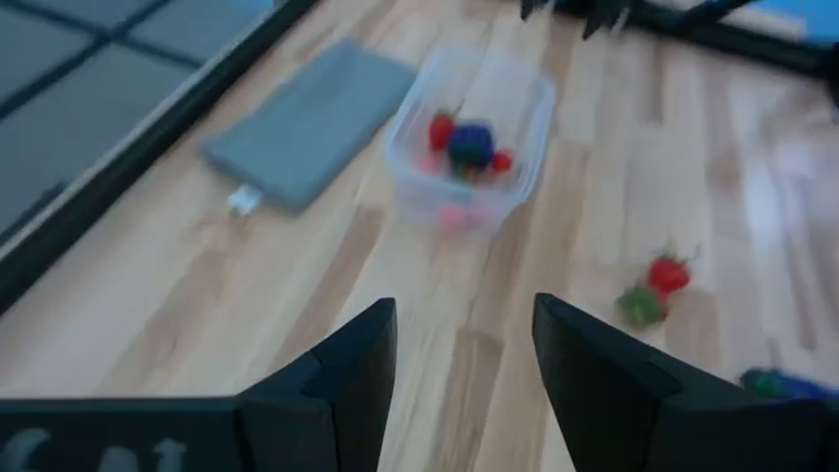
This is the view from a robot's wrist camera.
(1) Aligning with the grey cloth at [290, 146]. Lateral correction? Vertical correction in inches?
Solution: left 5.6, up 0.0
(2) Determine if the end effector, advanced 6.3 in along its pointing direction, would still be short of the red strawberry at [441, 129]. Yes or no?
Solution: yes
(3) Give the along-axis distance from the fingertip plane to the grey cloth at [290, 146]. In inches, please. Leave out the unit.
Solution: 12.7
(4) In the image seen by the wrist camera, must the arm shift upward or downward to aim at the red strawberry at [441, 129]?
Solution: up
